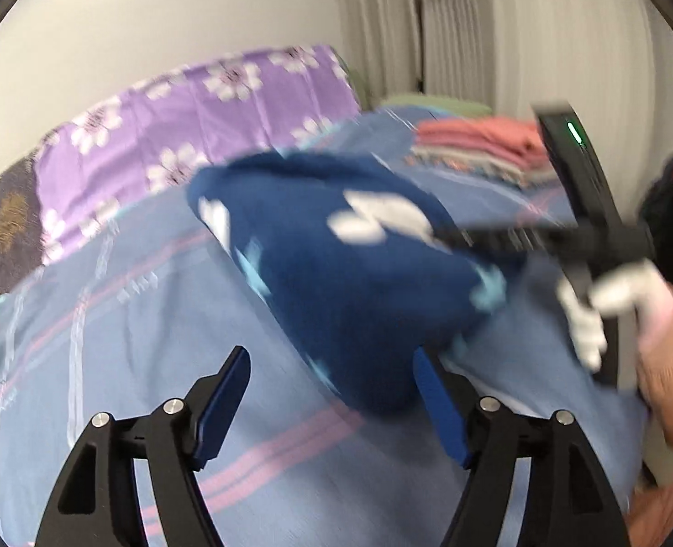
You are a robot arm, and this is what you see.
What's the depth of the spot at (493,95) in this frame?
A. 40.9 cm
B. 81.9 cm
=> B. 81.9 cm
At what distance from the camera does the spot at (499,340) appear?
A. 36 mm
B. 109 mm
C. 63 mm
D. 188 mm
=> D. 188 mm
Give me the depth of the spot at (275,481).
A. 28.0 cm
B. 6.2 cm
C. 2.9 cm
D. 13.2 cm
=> D. 13.2 cm
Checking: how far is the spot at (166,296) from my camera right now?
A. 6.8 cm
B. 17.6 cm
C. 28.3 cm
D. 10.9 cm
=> C. 28.3 cm
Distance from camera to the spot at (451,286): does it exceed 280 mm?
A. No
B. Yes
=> A. No
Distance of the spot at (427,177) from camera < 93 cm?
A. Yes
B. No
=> A. Yes
